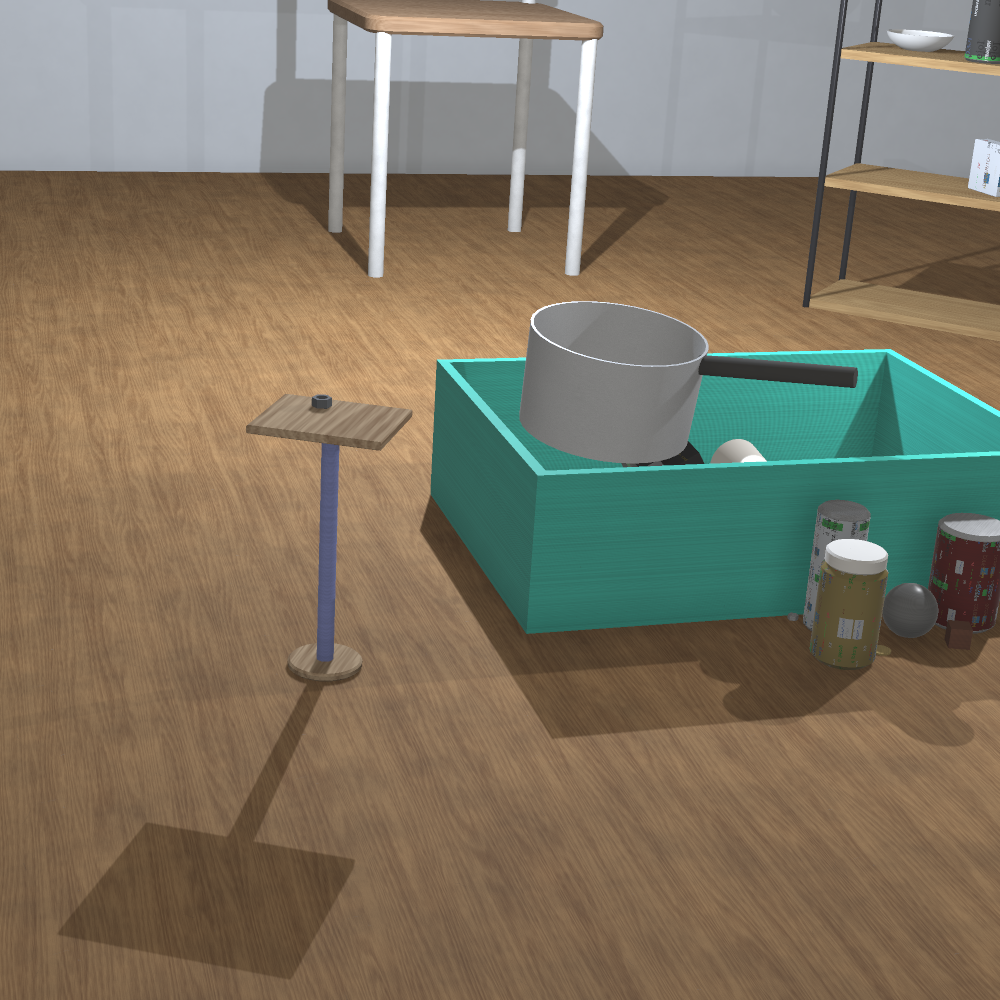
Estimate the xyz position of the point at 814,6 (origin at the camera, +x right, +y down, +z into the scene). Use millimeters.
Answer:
(785, -1233, 4254)

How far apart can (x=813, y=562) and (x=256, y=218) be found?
2.07 meters

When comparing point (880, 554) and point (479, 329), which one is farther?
point (479, 329)

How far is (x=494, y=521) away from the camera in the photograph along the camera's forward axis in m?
1.81

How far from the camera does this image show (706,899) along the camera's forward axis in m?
1.29

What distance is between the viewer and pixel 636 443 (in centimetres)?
184.8

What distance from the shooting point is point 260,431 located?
1499 mm

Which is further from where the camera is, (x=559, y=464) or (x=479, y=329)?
(x=479, y=329)

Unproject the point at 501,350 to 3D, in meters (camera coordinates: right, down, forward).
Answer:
(0.002, -0.236, 2.694)

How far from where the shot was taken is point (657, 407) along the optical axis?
6.022 feet

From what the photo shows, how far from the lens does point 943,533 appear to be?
1.76 m

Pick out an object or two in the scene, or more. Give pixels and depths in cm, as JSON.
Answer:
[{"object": "can", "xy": [967, 570], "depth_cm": 175.3}, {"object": "jar", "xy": [849, 604], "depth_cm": 165.1}]

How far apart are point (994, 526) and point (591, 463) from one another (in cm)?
52.8

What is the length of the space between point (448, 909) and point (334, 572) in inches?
16.43

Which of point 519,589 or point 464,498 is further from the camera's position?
point 464,498

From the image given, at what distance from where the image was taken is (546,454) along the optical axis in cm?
208.4

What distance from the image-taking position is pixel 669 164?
4295 mm

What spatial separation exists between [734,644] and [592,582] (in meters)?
0.16
